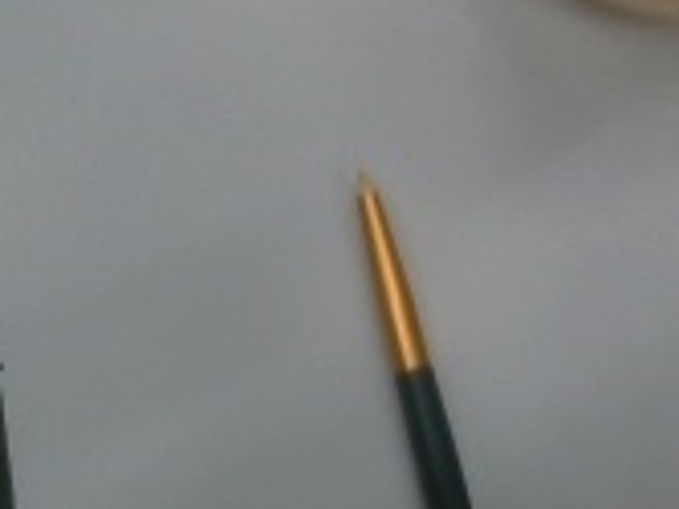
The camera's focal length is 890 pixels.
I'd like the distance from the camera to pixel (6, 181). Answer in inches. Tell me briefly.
It's roughly 7.1in from the lens.
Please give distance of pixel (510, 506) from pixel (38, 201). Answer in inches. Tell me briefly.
Estimated: 4.5in.
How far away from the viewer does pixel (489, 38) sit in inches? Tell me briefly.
Close to 7.7in.
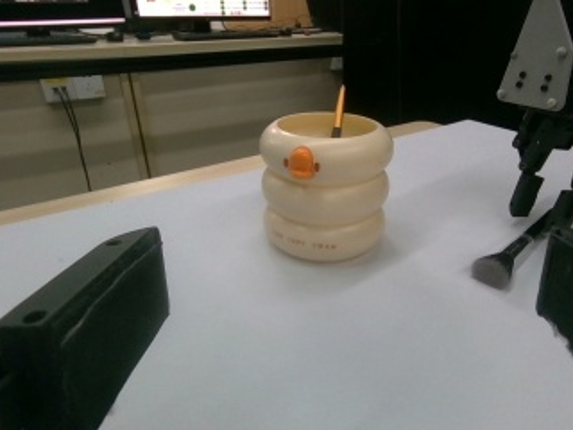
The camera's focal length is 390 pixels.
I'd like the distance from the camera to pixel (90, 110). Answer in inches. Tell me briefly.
It's roughly 52.5in from the lens.
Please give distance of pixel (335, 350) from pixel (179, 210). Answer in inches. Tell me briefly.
Estimated: 9.0in.
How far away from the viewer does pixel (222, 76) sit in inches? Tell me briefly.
Close to 61.5in.
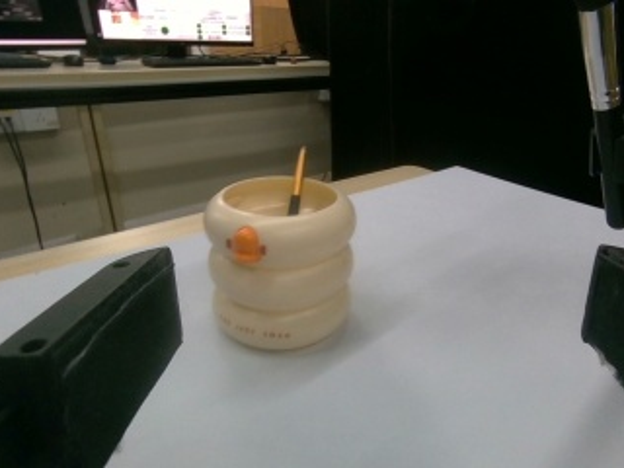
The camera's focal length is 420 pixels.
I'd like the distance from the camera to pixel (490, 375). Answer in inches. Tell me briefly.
It's roughly 10.7in from the lens.
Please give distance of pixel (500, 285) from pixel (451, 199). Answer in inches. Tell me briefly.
Estimated: 8.4in.
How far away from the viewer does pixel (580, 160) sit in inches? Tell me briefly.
Close to 40.2in.
